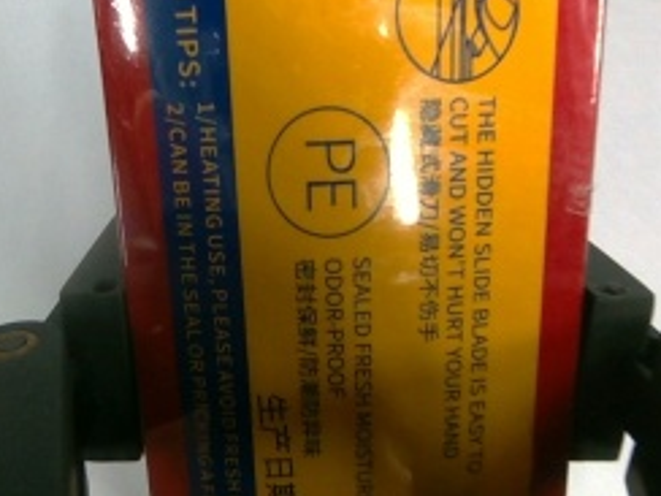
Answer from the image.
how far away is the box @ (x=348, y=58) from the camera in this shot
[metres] About 0.063 metres
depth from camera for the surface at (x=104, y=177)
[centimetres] About 15.4 centimetres
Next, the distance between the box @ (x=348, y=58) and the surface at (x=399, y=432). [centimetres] About 4.7 centimetres
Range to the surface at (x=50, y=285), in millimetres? About 163 millimetres
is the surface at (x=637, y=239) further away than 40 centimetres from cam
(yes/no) No
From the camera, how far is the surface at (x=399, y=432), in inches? About 3.0 inches
